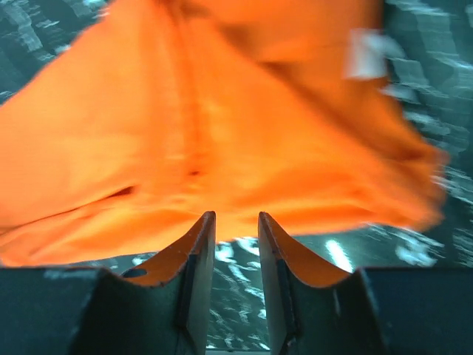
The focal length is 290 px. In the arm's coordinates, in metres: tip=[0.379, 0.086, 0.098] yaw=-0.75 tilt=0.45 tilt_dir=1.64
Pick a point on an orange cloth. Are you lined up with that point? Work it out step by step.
Orange cloth: pixel (185, 126)
Where the gripper would land: (269, 158)
Gap right in the picture ≈ -0.066 m
Gap up in the picture ≈ 0.015 m
Picture right, in the arm's axes = (cos(yaw), sin(yaw)) = (cos(-0.75), sin(-0.75)) = (0.732, -0.682)
Picture up, in the arm's axes = (-sin(yaw), cos(yaw)) = (0.682, 0.732)
Move = gap right * picture right + gap up * picture up = -0.066 * (0.732, -0.682) + 0.015 * (0.682, 0.732) = (-0.038, 0.056) m
Target = tip + move = (0.379, 0.086) + (-0.038, 0.056) = (0.341, 0.142) m
Distance to move = sqrt((-0.038)^2 + 0.056^2) = 0.068 m
Lined up (within 0.02 m)? 0.068 >= 0.02, so no
